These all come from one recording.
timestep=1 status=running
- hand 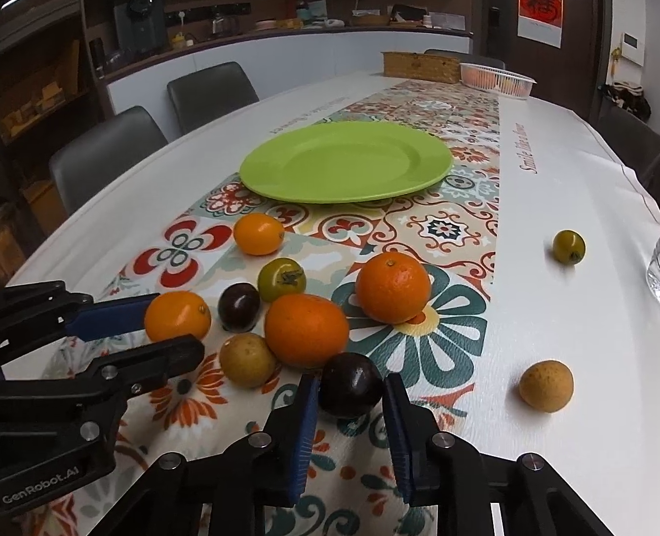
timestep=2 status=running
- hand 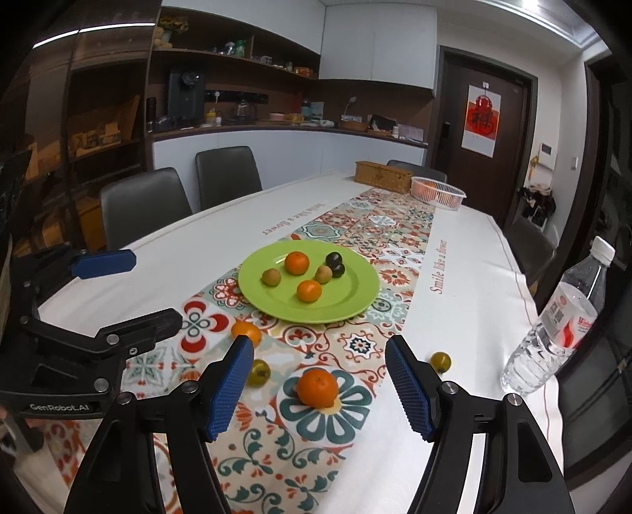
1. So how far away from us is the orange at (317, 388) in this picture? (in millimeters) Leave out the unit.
204
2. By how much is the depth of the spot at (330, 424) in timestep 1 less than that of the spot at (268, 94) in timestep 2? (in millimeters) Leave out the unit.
1545
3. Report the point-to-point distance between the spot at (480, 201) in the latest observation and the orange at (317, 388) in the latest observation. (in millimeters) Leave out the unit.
2466
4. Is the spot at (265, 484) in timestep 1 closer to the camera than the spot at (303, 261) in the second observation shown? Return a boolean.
true
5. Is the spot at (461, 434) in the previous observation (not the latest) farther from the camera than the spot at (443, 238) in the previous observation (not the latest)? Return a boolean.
false
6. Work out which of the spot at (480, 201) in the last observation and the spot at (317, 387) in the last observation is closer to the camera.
spot at (317, 387) in the last observation
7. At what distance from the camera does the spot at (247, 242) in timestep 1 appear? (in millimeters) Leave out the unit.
203
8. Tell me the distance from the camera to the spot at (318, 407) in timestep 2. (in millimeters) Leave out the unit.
206
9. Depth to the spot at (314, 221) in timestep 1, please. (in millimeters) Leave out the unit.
242
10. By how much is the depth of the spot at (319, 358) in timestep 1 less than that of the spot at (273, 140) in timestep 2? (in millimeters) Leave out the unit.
1286
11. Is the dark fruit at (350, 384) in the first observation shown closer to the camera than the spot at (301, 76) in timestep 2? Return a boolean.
true
